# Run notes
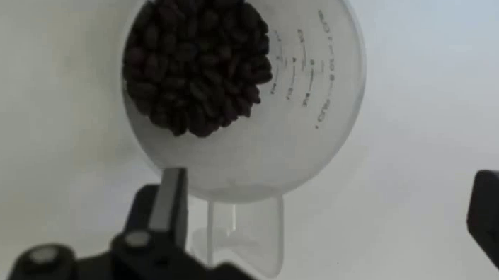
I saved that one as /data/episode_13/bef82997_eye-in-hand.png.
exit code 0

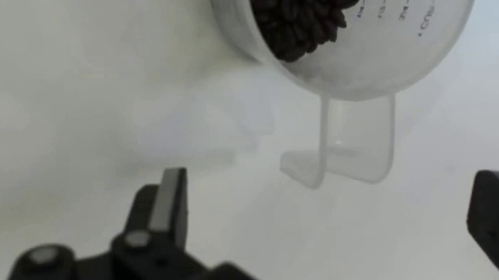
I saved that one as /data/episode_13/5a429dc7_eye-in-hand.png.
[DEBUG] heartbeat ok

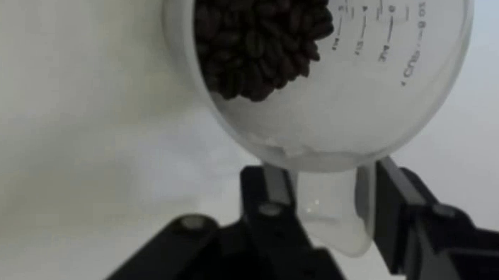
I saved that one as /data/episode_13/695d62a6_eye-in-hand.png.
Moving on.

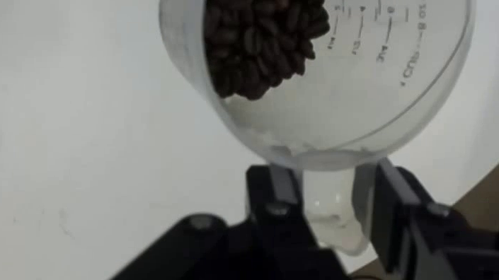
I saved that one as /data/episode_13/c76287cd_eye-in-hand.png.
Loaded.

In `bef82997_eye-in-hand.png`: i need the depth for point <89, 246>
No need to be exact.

10 inches or so.

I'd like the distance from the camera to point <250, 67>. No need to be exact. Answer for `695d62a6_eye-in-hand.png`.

The camera is 8 inches from point <250, 67>.

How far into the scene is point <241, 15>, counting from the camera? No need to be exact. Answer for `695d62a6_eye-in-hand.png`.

It's about 7 inches away.

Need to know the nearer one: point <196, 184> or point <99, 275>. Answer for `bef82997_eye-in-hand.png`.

Point <99, 275>.

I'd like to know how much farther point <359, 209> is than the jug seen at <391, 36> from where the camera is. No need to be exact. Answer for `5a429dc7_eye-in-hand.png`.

3 inches, approximately.

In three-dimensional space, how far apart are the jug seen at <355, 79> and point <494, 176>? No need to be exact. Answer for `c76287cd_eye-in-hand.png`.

Looks like 62 inches.

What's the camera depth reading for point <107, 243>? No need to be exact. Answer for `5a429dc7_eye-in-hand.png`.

Approximately 10 inches.

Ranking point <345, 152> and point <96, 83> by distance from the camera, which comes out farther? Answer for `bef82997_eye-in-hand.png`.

Point <345, 152>, it's more distant.

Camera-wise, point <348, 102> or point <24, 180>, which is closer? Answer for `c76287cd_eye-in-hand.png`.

I'd say point <348, 102>.

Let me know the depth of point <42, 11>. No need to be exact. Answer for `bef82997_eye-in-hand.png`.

Roughly 9 inches from the viewpoint.

